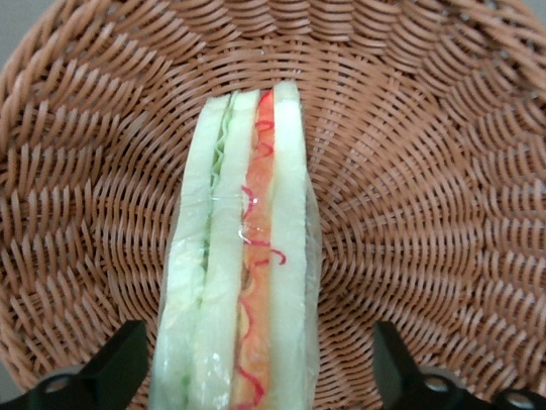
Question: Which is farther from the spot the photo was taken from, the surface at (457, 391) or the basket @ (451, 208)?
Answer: Seen from the camera, of the surface at (457, 391) and the basket @ (451, 208) the further one is the basket @ (451, 208).

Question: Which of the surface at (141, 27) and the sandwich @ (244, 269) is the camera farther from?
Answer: Seen from the camera, of the surface at (141, 27) and the sandwich @ (244, 269) the further one is the surface at (141, 27).

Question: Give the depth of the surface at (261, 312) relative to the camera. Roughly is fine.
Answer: The picture puts the surface at (261, 312) at a depth of 13 centimeters.

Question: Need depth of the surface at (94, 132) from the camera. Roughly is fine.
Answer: Looking through the camera, the surface at (94, 132) is about 21 centimeters away.

